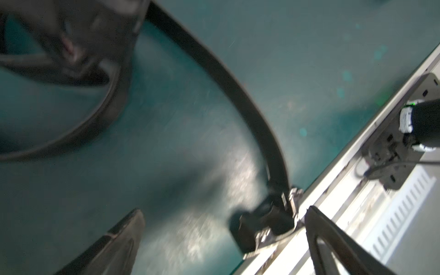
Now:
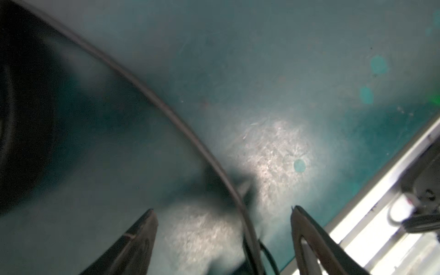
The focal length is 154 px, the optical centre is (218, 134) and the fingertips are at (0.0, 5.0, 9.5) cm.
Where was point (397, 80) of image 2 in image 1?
[357, 86]
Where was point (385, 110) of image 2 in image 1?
[351, 104]
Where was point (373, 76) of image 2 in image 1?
[344, 82]
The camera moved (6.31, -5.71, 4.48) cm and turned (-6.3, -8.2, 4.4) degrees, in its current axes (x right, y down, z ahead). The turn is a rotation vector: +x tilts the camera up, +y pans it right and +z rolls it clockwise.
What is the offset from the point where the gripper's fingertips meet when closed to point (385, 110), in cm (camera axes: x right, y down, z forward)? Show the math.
In image 1: (351, 104)
Lens distortion: small
Without the rotation = (351, 104) rotated by (6.3, 8.2, -4.4) degrees = (397, 66)
Parallax in y = 66 - 110 = -44 px
Pixels from centre = 66 - 134 = -68 px
Depth = (focal length * move down - pixels from centre * move ahead) / parallax = (154 * (-5.71) - (-68) * 4.48) / (-44) = (-879.34 - (-304.64)) / (-44) = -574.7 / (-44) = 13.1 cm
Right of the camera ≈ 14.3 cm
Down from the camera ≈ -1.9 cm
From the fingertips = (right, down, depth) - fingertips = (14.3, -1.9, 13.1) - (0.0, 5.0, 9.5) = (14.3, -6.9, 3.6) cm
Between the fingers? no
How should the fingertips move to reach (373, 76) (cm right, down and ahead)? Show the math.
In image 1: (344, 82)
Lens distortion: small
Without the rotation = (344, 82) rotated by (6.3, 8.2, -4.4) degrees = (388, 40)
Parallax in y = 40 - 76 = -36 px
Pixels from centre = 40 - 134 = -94 px
Depth = (focal length * move down - pixels from centre * move ahead) / parallax = (154 * (-5.71) - (-94) * 4.48) / (-36) = (-879.34 - (-421.12)) / (-36) = -458.22 / (-36) = 12.7 cm
Right of the camera ≈ 12.9 cm
Down from the camera ≈ -4.5 cm
From the fingertips = (right, down, depth) - fingertips = (12.9, -4.5, 12.7) - (0.0, 5.0, 9.5) = (12.9, -9.5, 3.2) cm
Between the fingers? no
